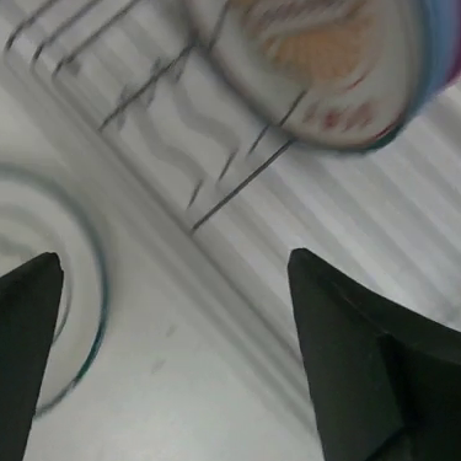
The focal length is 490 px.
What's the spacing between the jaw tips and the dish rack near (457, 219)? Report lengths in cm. 30.8 cm
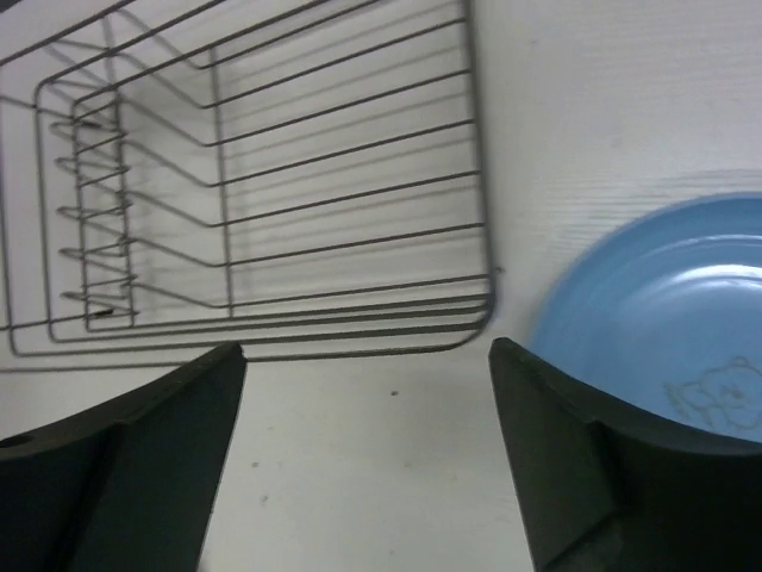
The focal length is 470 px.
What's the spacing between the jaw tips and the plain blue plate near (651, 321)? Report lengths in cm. 17.1 cm
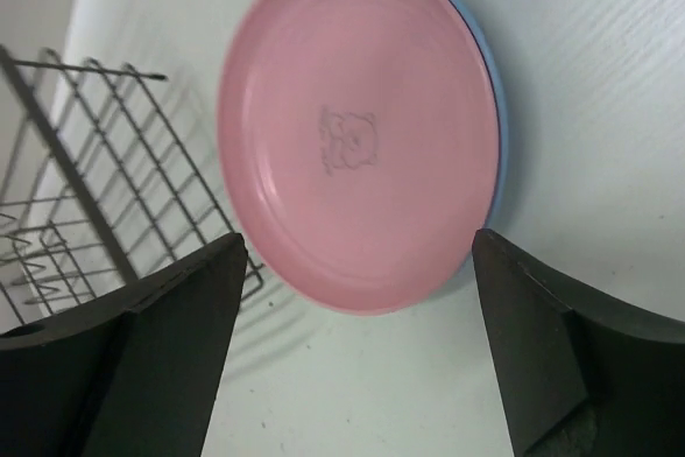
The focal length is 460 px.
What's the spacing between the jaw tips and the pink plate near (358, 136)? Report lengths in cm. 13.0 cm
